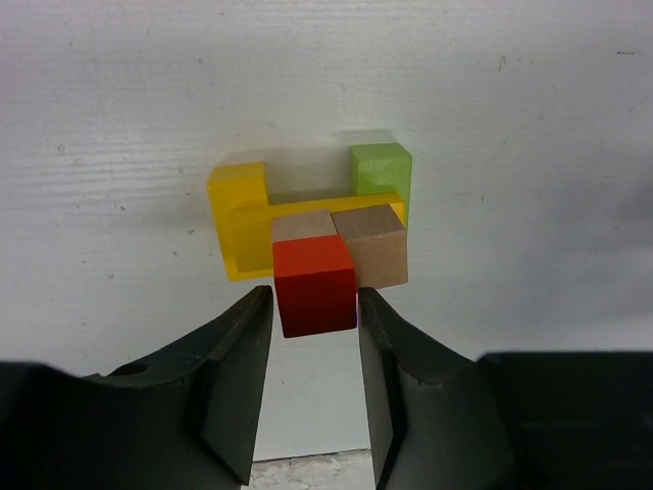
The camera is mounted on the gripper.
- If the photo were flipped upside down, which of the red block seen at (313, 267) or the green block seen at (382, 167) would end up nearer the top edge?
- The red block
- A graduated filter darkens the photo progressively toward its bottom edge. Which of the red block seen at (313, 267) or the green block seen at (382, 167) gets darkened more?
- The red block
- If a line-scan sensor read this frame column by column starting from the left edge, which would it capture first, the green block seen at (382, 167) or the yellow block seen at (250, 224)?
- The yellow block
- Someone behind the camera has a finger on the green block seen at (382, 167). Should I tell them to slide it right or left to reach the yellow block seen at (250, 224)?
- Left
